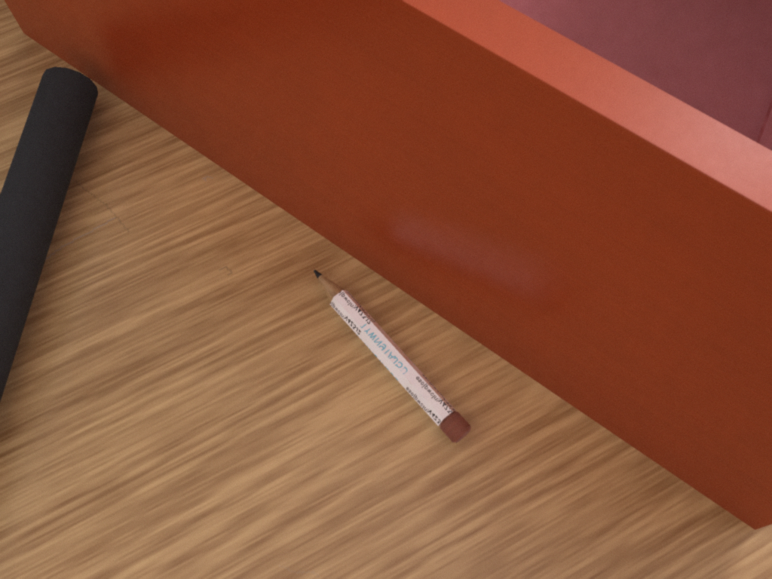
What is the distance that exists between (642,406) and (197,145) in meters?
0.223

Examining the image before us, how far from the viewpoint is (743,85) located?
15.31 inches

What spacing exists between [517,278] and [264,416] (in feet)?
0.399

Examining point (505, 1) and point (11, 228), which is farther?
point (505, 1)

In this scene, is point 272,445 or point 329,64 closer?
point 329,64

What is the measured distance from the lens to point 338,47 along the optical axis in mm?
234

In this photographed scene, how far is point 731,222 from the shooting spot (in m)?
0.186

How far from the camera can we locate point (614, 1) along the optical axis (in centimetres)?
41.0

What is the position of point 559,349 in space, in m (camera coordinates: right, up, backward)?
(0.062, -0.022, -0.299)

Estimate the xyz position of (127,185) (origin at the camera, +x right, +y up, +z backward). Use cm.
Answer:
(-11.7, 4.7, -37.6)

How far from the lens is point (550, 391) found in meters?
0.336

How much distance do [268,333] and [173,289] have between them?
0.046 meters

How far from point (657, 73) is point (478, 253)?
174 mm

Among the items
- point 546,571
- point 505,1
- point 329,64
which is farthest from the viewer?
point 505,1

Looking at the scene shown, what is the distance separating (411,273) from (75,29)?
0.600ft

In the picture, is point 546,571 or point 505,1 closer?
point 546,571

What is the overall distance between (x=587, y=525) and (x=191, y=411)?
0.530 feet

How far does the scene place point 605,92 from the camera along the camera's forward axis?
18.8 cm

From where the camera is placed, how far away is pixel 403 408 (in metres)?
0.333

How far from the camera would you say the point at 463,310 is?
0.328 metres

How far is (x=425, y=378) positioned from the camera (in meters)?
0.331

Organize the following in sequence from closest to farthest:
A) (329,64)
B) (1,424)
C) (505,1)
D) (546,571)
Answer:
(329,64), (546,571), (1,424), (505,1)

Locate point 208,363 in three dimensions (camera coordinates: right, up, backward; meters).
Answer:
(-0.073, -0.030, -0.342)
